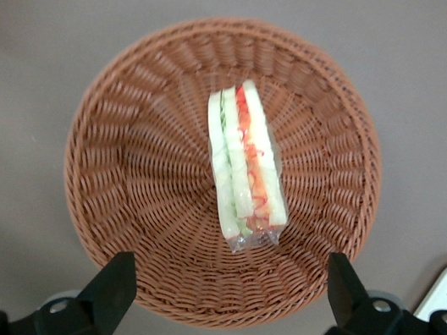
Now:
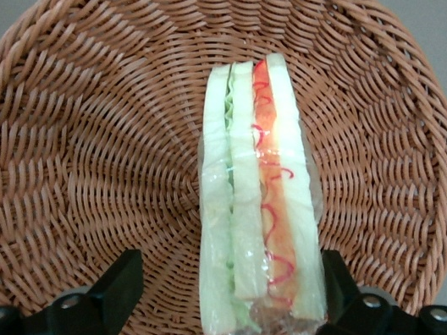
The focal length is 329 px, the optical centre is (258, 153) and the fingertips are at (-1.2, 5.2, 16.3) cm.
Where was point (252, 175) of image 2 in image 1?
[240, 156]
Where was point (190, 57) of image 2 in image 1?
[195, 89]
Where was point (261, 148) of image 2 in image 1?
[244, 141]
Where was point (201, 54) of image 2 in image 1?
[201, 86]
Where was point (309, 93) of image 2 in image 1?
[275, 101]
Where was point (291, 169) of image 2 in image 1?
[262, 150]
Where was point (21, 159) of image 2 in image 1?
[98, 170]
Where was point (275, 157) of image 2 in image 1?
[252, 145]
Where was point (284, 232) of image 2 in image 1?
[260, 183]
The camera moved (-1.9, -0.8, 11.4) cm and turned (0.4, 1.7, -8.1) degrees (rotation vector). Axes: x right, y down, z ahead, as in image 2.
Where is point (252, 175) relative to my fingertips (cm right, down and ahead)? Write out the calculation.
Match in image 1: (240, 156)
Lens distortion: small
Corrected for the turn = (240, 156) rotated by (-0.4, -1.7, 8.1) degrees = (230, 155)
Parallax in x = 230 - 252 = -22 px
Pixels from centre = 230 - 258 = -28 px
Depth = (focal length * move right - pixels from centre * move ahead) / parallax = (329 * (-1.9) - (-28) * 11.4) / (-22) = (-625.1 - (-319.2)) / (-22) = -305.9 / (-22) = 13.9 cm
Right of the camera = (x - centre x) * depth / focal length = (252 - 258) * 13.9 / 329 = -0.3 cm
Down from the camera = (y - centre y) * depth / focal length = (175 - 153) * 13.9 / 329 = 0.9 cm
From the fingertips = (right, down, depth) - fingertips = (-0.3, 0.9, 13.9) - (-1.2, 5.2, 16.3) = (0.9, -4.3, -2.4) cm
Between the fingers? no
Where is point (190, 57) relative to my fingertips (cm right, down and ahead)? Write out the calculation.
Match in image 1: (195, 89)
Lens distortion: small
Corrected for the turn = (195, 89) rotated by (-0.4, -1.7, 8.1) degrees = (195, 82)
Parallax in y = 82 - 57 = 25 px
Pixels from centre = 82 - 153 = -71 px
Depth = (focal length * move down - pixels from centre * move ahead) / parallax = (329 * (-0.8) - (-71) * 11.4) / 25 = (-263.2 - (-809.4)) / 25 = 546.2 / 25 = 21.8 cm
Right of the camera = (x - centre x) * depth / focal length = (190 - 258) * 21.8 / 329 = -4.5 cm
Down from the camera = (y - centre y) * depth / focal length = (57 - 153) * 21.8 / 329 = -6.4 cm
From the fingertips = (right, down, depth) - fingertips = (-4.5, -6.4, 21.8) - (-1.2, 5.2, 16.3) = (-3.3, -11.6, 5.5) cm
Between the fingers? no
